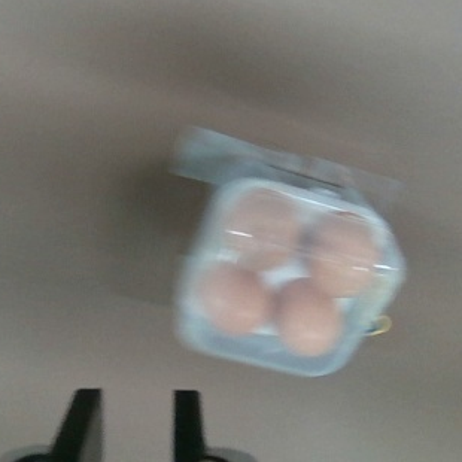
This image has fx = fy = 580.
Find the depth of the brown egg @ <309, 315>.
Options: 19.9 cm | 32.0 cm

32.0 cm

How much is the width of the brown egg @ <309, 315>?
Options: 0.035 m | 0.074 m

0.035 m

